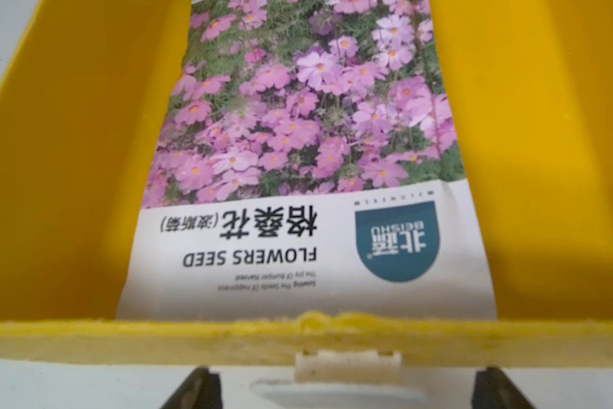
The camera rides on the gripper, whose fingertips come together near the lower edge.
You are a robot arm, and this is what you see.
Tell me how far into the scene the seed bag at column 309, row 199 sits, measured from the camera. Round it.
About 5 inches from the camera.
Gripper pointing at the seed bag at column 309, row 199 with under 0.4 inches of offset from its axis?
No.
